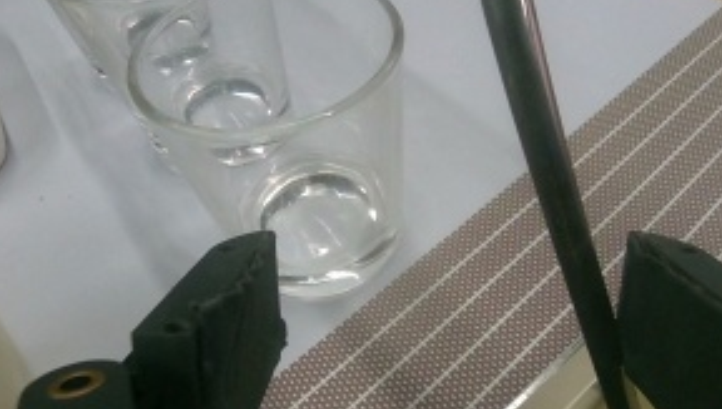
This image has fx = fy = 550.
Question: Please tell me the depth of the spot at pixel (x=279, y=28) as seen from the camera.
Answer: 184 millimeters

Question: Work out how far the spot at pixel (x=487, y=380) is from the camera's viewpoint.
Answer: 168 millimeters

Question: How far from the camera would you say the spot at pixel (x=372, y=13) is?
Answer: 158 millimeters

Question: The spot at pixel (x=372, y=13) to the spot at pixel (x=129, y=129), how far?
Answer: 157 millimeters

